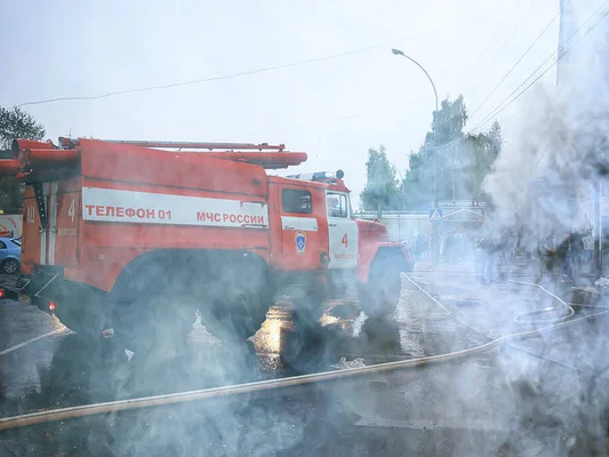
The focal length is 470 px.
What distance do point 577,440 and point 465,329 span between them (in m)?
4.53

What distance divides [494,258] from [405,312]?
582cm

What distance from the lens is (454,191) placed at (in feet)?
41.8

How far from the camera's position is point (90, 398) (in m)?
4.56

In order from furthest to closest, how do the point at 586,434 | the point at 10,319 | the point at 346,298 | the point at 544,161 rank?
1. the point at 346,298
2. the point at 10,319
3. the point at 544,161
4. the point at 586,434

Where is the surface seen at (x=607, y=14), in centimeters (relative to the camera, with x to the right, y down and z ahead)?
(284, -201, 441)

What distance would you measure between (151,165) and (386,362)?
3846mm

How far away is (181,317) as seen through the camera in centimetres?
638

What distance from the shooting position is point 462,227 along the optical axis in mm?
16711

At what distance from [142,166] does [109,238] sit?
3.25 ft

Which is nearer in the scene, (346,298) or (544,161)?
(544,161)

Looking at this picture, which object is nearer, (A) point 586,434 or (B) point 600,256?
(A) point 586,434

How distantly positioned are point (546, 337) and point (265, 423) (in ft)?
15.4

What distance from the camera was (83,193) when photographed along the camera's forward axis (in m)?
5.34

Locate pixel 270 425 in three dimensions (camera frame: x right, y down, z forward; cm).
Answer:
(-28, 160, 380)

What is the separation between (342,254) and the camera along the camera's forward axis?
872 cm

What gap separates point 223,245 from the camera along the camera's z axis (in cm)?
649

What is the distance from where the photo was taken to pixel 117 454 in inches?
130

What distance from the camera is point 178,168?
20.2 feet

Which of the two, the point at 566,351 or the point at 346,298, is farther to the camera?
the point at 346,298

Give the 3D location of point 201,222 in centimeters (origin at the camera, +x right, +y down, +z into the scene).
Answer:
(-139, -9, 630)

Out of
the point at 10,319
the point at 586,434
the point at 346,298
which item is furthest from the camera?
the point at 346,298

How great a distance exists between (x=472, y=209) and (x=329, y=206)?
3.45 meters
